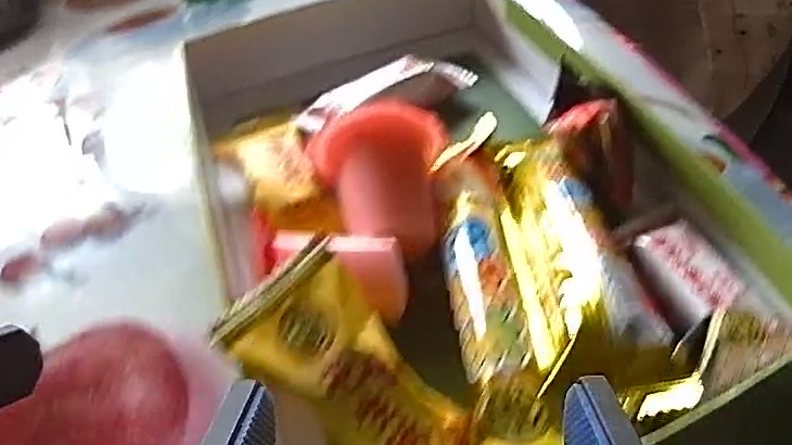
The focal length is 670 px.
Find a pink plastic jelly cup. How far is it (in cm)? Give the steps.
Pixel: (371, 154)
Edge pixels: (316, 169), (430, 182)
Apparent span = √((430 − 316)² + (182 − 169)²) = 115 px
Real span ≈ 3.9 cm
Depth = focal length × real span / apparent span = 670 × 3.9 / 115 = 22.7 cm
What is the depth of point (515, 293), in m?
0.18
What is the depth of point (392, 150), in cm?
21.2
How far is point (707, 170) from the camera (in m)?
0.19
